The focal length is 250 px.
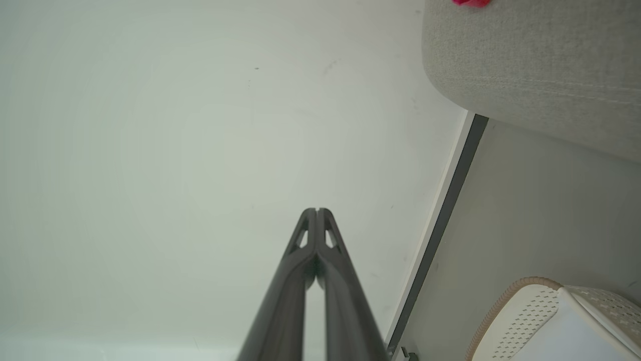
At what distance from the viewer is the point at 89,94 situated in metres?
0.547

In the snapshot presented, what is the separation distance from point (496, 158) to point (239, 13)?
0.693 metres

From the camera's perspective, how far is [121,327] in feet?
2.945

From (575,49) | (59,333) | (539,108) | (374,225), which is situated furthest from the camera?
(59,333)

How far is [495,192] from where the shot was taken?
61.2 cm

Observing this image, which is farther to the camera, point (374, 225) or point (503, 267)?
point (374, 225)

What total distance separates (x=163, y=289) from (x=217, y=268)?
215mm

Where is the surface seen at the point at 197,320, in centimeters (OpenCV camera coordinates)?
(-45.4, 45.2, 90.1)

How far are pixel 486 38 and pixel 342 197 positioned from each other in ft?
1.702

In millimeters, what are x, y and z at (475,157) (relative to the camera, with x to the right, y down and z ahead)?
(445, -121, 681)

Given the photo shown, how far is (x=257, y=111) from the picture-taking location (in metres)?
0.589

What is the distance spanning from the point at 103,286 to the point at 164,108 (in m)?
0.669

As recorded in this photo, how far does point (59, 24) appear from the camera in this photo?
18.89 inches

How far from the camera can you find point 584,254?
40.0 centimetres

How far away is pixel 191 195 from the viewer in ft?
2.224

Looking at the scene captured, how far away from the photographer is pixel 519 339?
0.411 m

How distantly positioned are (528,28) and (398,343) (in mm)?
1166

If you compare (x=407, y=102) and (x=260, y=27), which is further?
(x=407, y=102)

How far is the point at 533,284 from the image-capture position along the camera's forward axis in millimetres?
344

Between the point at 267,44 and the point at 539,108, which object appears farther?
the point at 267,44

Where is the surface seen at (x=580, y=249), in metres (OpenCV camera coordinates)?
(0.467, 0.089, 0.408)

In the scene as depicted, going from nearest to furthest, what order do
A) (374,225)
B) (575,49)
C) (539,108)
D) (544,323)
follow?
(575,49) → (539,108) → (544,323) → (374,225)

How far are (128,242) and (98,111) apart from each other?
1.277 ft
